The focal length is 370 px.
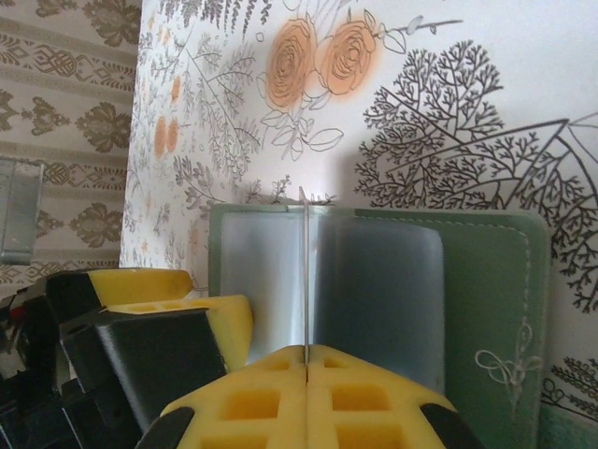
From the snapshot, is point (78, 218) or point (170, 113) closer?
point (170, 113)

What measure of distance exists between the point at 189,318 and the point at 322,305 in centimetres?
5.0

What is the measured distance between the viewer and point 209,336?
139 millimetres

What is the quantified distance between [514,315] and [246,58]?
181 millimetres

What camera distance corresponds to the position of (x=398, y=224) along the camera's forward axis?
0.105m

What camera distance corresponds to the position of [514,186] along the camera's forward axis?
0.085m

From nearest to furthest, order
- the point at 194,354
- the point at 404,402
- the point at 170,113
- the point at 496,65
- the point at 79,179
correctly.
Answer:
the point at 404,402 → the point at 496,65 → the point at 194,354 → the point at 170,113 → the point at 79,179

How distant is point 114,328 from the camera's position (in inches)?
4.69

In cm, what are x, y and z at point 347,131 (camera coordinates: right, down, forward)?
(1.6, -3.4, 13.3)

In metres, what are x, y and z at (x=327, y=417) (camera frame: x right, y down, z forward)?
(0.004, 0.032, 0.060)

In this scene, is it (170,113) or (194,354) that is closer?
(194,354)

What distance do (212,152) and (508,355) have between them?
199 millimetres

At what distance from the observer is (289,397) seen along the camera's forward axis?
0.066 m

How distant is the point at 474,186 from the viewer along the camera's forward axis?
0.305 ft

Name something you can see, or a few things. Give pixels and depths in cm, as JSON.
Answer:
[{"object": "flat grey-green folding wallet", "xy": [486, 281], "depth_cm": 8.7}]

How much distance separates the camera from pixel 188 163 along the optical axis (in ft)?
0.896

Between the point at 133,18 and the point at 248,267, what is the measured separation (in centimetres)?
48.0

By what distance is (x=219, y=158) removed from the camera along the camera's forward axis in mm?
226
